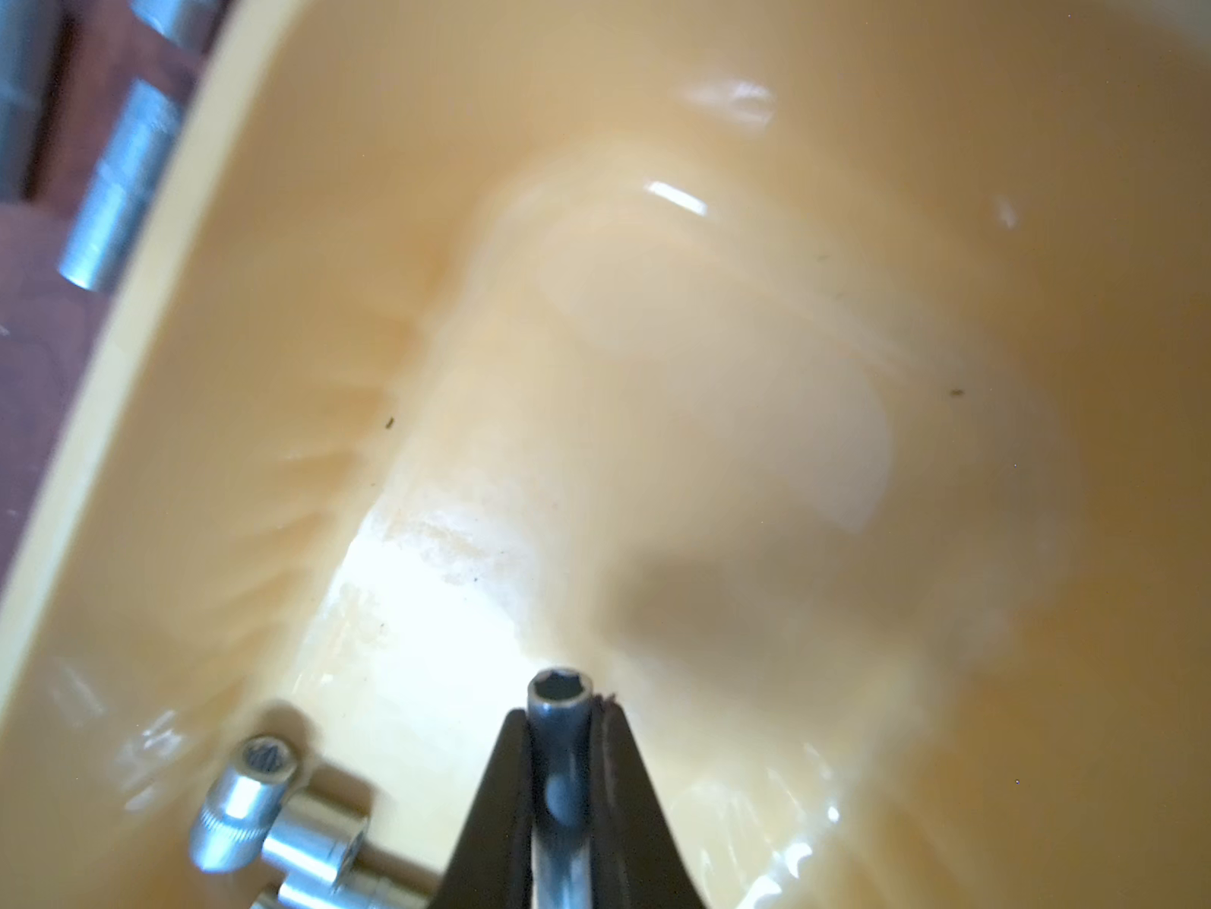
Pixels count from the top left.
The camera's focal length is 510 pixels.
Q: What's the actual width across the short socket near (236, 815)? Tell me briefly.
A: 17 millimetres wide.
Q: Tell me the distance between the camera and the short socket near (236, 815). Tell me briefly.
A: 125 millimetres.
